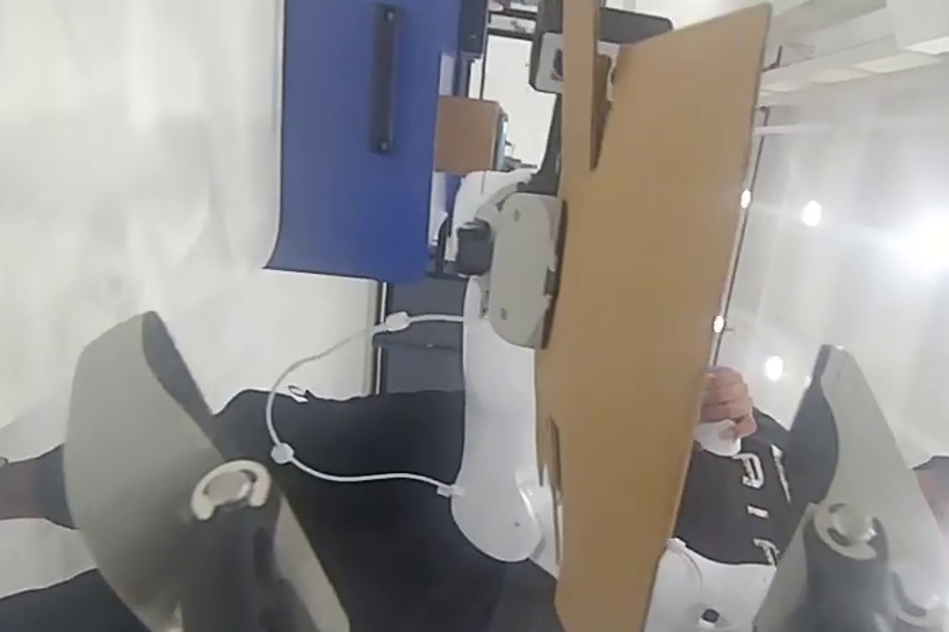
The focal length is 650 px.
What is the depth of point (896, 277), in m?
6.421
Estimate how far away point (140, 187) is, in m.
0.389
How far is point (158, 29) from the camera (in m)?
0.388
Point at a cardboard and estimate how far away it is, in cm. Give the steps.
Position in the image: (470, 126)
Endpoints: (461, 174), (472, 99)
Apparent size = sqrt((472 - 461)^2 + (174 - 99)^2) = 76 px
True size: about 8.5 cm
Depth = focal length * true size / apparent size = 650 * 8.5 / 76 = 72.7 cm
